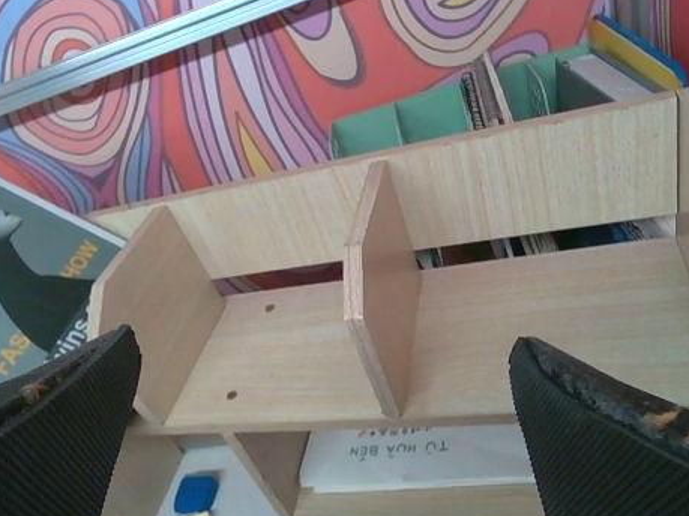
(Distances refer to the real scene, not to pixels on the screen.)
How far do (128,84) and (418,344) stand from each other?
52.1cm

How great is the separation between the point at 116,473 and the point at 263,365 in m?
0.310

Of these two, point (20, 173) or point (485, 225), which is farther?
point (20, 173)

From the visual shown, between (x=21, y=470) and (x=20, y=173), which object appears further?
(x=20, y=173)

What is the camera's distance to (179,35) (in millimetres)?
655

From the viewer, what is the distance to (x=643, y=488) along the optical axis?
3.45 inches

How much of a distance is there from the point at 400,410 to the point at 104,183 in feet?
1.957

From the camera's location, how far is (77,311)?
0.450 m

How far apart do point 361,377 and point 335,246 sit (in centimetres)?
11.1

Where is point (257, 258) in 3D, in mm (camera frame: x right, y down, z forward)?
(-73, 1, 497)

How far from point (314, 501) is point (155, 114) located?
1.683 ft

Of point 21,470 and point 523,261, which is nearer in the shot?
point 21,470

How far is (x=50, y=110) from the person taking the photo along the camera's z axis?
2.425 feet

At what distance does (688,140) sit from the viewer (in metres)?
0.342

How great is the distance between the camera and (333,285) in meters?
0.506

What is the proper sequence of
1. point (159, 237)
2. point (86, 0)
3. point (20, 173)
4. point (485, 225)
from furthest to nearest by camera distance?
1. point (20, 173)
2. point (86, 0)
3. point (159, 237)
4. point (485, 225)

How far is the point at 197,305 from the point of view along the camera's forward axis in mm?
499

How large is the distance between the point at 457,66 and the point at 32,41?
0.502 metres

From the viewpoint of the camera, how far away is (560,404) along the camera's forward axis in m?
0.119

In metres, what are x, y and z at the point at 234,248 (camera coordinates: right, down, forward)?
(-0.091, -0.008, 0.494)

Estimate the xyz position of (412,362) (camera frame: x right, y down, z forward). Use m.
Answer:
(0.046, 0.071, 0.404)

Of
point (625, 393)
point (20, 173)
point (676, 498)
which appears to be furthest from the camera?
point (20, 173)

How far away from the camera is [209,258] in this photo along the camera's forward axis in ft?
1.665
